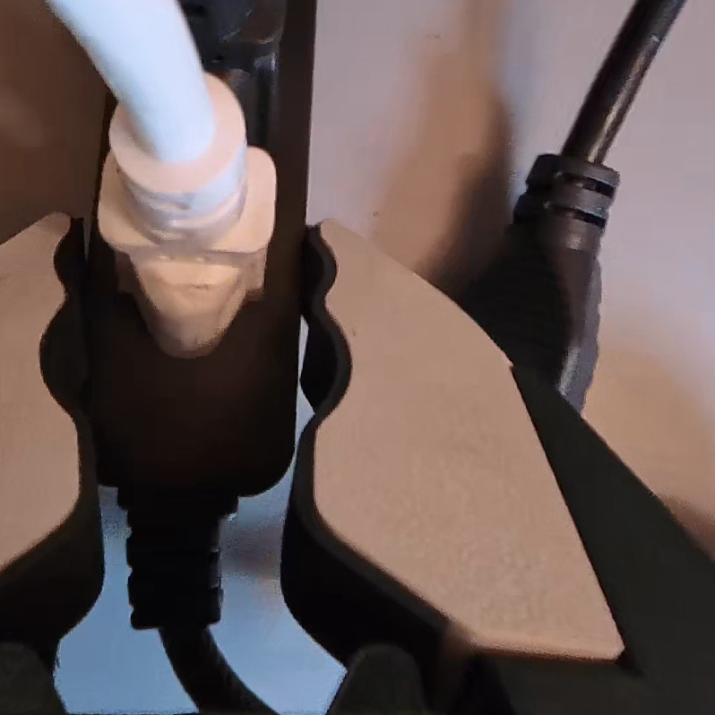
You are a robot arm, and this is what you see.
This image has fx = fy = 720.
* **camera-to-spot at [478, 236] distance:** 17 centimeters
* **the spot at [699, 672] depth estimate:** 7 centimeters
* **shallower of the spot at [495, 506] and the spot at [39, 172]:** The spot at [495, 506]
